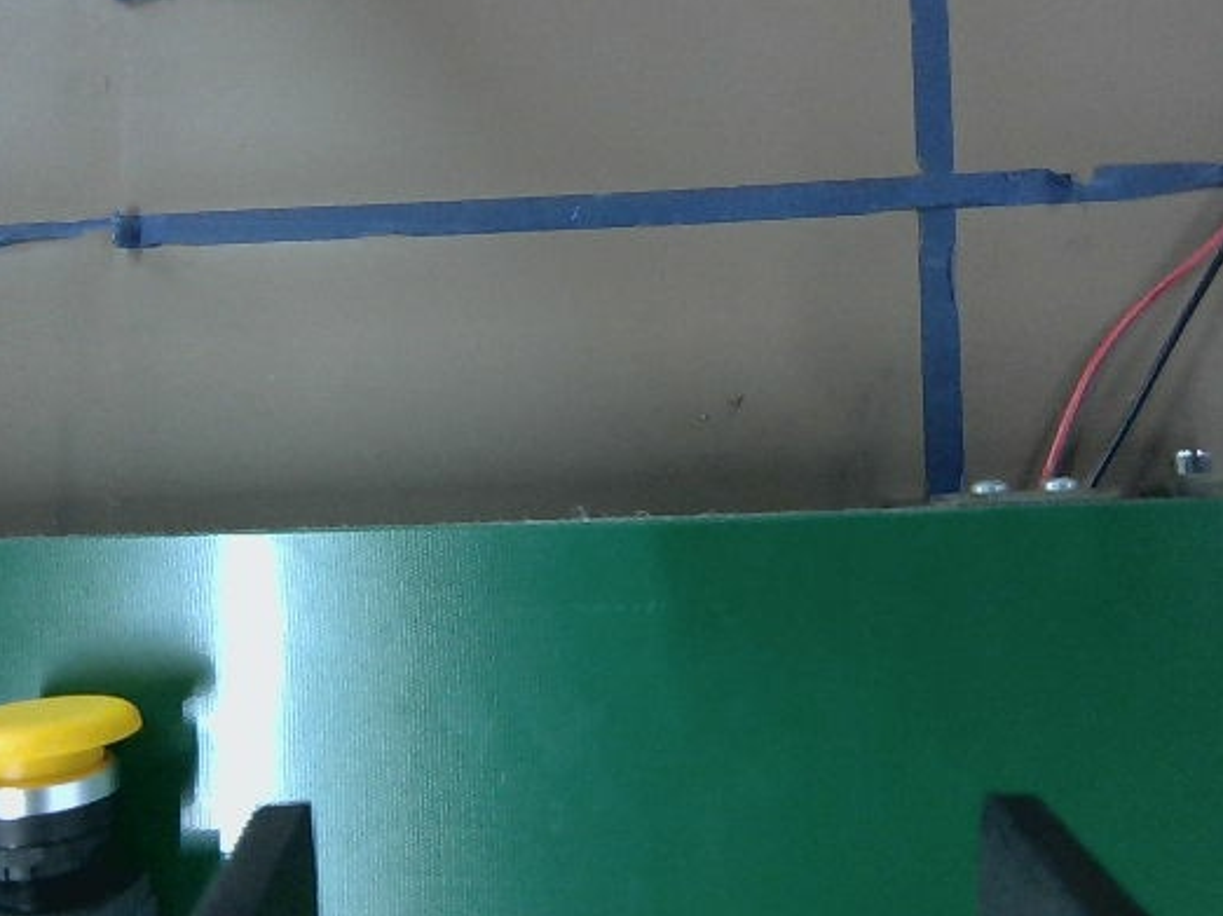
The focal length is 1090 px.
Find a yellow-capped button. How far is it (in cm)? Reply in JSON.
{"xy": [52, 736], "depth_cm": 23.4}
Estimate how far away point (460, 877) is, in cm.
23.4
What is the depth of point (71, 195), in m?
0.336
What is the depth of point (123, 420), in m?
0.327
